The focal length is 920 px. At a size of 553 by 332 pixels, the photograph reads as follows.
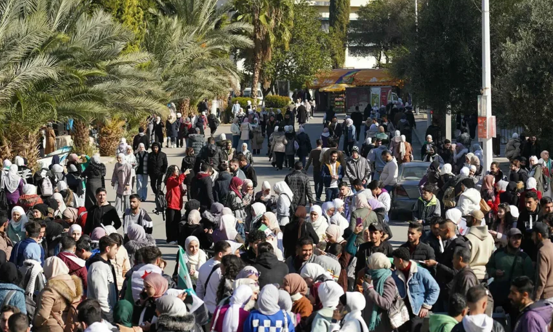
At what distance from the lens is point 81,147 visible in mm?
30279

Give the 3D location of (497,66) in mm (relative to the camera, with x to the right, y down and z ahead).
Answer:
(6424, -2883, 26786)

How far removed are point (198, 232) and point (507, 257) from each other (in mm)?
4155

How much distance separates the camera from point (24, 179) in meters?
17.3

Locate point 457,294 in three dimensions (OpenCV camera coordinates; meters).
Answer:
(1.44, 1.02, 7.29)

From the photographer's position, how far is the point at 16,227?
1196 cm

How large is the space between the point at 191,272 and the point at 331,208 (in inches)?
132

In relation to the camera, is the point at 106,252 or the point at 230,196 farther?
the point at 230,196

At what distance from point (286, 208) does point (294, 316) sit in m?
5.48

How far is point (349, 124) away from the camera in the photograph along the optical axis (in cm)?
2728

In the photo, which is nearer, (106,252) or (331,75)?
(106,252)

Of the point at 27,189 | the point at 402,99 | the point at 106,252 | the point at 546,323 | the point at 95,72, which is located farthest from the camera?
the point at 402,99

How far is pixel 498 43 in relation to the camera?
27.5 meters

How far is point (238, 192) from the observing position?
14818mm

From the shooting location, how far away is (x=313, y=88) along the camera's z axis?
6399 centimetres

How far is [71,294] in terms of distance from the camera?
7917 mm

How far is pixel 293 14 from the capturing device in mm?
59630

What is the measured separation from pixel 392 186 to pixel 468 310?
11.3m

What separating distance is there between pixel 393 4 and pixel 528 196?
64366mm

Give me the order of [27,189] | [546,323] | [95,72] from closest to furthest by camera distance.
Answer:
[546,323]
[27,189]
[95,72]

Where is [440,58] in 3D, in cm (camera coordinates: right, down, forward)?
(506, -331, 2836)

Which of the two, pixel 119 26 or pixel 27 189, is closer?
pixel 27 189

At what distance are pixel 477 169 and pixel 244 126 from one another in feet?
44.4
